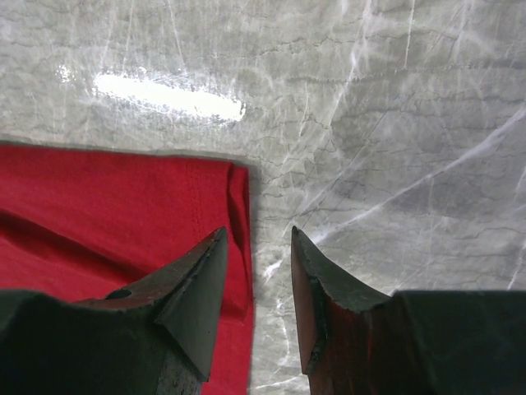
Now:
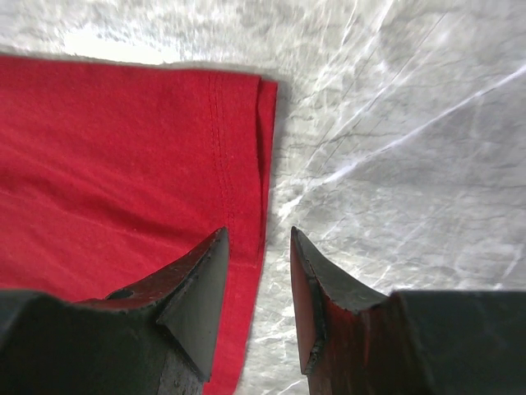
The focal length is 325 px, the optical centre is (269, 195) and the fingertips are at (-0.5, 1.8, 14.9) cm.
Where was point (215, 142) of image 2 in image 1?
[196, 218]
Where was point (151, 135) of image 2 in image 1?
[141, 212]
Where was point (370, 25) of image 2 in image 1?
[322, 121]
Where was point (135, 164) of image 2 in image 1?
[129, 235]
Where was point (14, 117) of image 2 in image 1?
[30, 195]
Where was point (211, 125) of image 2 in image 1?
[191, 204]
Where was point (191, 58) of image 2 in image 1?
[172, 146]
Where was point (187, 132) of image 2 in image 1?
[171, 210]
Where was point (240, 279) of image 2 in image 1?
[234, 331]
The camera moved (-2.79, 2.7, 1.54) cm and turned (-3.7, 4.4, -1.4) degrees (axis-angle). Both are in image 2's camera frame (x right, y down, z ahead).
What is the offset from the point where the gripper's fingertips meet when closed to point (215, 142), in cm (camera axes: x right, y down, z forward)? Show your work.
In image 1: (196, 218)
Lens distortion: small
Without the rotation = (196, 218) rotated by (3.7, -4.4, 1.4) degrees = (169, 195)
Shift in y = 195 - 142 = 53 px
Pixels from centre = 195 - 195 = 0 px
Depth = (focal length * move down - pixels from centre * move ahead) / shift = (325 * 2.7 - 0 * 1.54) / 53 = (877.5 - 0) / 53 = 877.5 / 53 = 16.6 cm
Right of the camera = (x - centre x) * depth / focal length = (215 - 269) * 16.6 / 325 = -2.8 cm
Down from the camera = (y - centre y) * depth / focal length = (142 - 195) * 16.6 / 325 = -2.7 cm
From the fingertips = (right, down, depth) - fingertips = (-2.8, -2.7, 16.6) - (-0.5, 1.8, 14.9) = (-2.3, -4.5, 1.7) cm
Between the fingers? no
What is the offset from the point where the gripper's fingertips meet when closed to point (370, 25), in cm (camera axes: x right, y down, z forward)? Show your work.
In image 1: (322, 121)
Lens distortion: small
Without the rotation = (322, 121) rotated by (3.7, -4.4, 1.4) degrees = (299, 100)
Shift in y = 100 - 25 = 75 px
Pixels from centre = 100 - 195 = -95 px
Depth = (focal length * move down - pixels from centre * move ahead) / shift = (325 * 2.7 - (-95) * 1.54) / 75 = (877.5 - (-146.3)) / 75 = 1023.8 / 75 = 13.7 cm
Right of the camera = (x - centre x) * depth / focal length = (370 - 269) * 13.7 / 325 = 4.3 cm
Down from the camera = (y - centre y) * depth / focal length = (25 - 195) * 13.7 / 325 = -7.2 cm
From the fingertips = (right, down, depth) - fingertips = (4.3, -7.2, 13.7) - (-0.5, 1.8, 14.9) = (4.8, -9.0, -1.2) cm
Between the fingers? no
